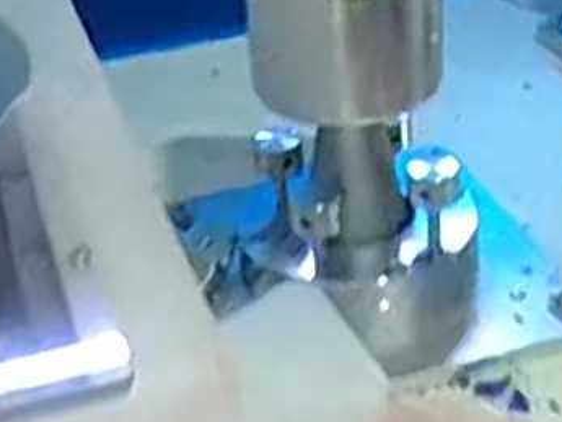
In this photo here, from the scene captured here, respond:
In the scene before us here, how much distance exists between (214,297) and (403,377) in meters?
0.125

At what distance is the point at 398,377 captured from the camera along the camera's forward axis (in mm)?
686

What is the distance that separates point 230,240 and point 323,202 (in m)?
0.071

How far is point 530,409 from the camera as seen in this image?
0.659 metres

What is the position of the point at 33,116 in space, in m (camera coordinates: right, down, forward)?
(-0.108, -0.041, 0.556)

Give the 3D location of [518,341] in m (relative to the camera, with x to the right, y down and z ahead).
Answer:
(0.130, 0.071, 0.697)

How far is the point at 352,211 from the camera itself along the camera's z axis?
2.394ft

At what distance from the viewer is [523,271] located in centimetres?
73.2

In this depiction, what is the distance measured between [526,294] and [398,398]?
0.357ft

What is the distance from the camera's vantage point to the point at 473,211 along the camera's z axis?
2.425ft

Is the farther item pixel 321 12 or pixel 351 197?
pixel 351 197

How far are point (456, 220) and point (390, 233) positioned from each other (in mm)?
39

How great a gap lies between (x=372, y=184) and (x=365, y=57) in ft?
0.283

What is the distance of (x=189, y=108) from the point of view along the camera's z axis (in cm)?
113.2

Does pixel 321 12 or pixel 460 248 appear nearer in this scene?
pixel 321 12

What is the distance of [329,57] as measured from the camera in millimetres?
675

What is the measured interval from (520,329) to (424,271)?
62mm

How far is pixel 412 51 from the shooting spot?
68.3cm

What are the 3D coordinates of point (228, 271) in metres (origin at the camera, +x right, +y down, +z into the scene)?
(-0.030, 0.035, 0.740)

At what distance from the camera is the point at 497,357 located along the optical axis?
692 millimetres
